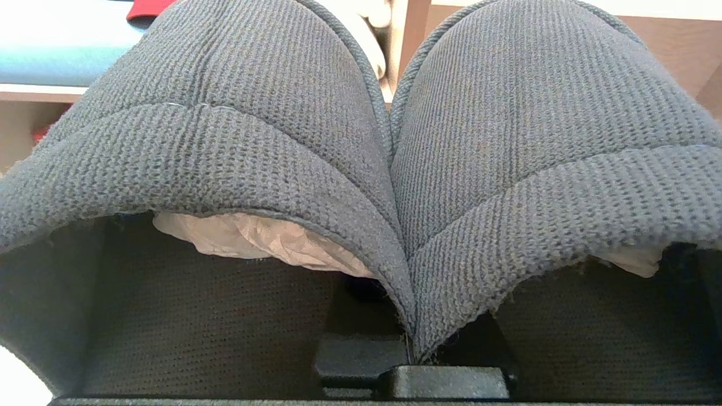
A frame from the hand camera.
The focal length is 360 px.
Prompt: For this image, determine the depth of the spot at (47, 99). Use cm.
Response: Approximately 64.9 cm.

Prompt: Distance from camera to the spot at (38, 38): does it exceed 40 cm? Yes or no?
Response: Yes.

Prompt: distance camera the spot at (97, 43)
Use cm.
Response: Approximately 61.0 cm.

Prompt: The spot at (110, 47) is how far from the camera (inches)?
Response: Approximately 24.0 in.

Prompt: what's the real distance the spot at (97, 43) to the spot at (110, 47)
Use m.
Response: Approximately 0.024 m.

